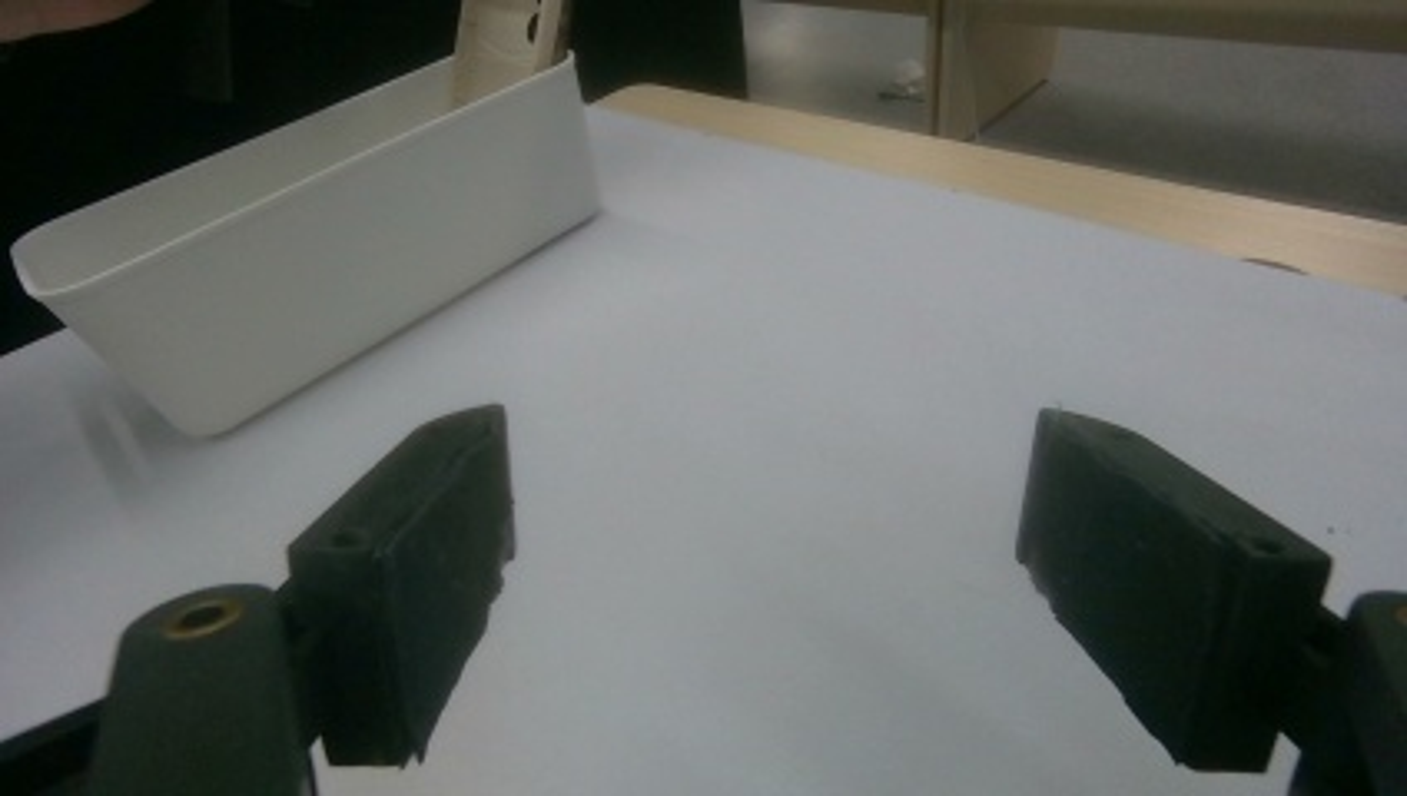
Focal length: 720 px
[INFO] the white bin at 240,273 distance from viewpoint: 12.5in
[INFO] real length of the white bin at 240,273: 10.0in
